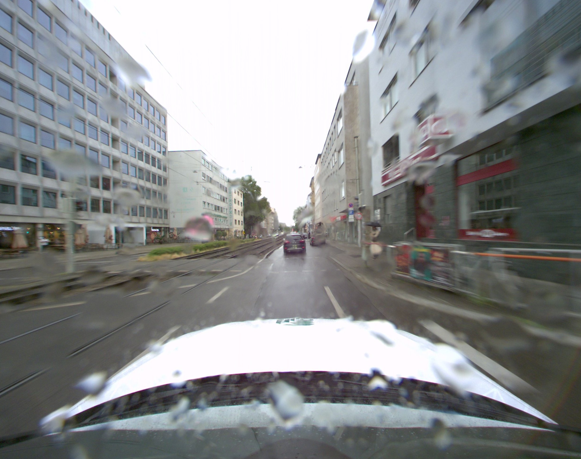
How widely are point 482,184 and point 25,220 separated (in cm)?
3961

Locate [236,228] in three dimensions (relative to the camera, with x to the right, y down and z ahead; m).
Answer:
(-16.98, -0.15, 72.08)

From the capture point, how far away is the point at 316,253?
1541 cm

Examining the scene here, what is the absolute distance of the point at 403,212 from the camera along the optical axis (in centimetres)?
1246

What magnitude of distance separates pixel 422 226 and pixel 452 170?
13.4ft

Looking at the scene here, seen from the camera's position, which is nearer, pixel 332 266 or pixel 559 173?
pixel 559 173

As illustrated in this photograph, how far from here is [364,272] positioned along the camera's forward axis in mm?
7312

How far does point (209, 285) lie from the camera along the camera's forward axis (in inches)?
261

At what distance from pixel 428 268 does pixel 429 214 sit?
6.29m

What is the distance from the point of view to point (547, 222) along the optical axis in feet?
17.7

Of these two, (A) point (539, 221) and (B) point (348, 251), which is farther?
(B) point (348, 251)

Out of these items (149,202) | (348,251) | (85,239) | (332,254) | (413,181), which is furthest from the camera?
(149,202)

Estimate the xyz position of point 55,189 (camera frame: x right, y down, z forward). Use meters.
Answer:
(-26.85, -4.51, 26.27)

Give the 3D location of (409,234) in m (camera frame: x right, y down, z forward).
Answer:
(6.36, 0.27, 12.15)

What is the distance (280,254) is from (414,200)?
936 cm

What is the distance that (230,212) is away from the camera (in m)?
68.8

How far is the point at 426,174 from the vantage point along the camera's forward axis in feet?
34.2

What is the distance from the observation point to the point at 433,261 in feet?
16.9

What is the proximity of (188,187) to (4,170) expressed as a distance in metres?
28.1

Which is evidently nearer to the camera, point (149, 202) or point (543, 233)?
point (543, 233)

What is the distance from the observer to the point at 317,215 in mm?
59660

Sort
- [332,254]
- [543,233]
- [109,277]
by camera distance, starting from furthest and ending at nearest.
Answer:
[332,254], [109,277], [543,233]

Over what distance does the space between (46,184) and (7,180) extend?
11.2ft
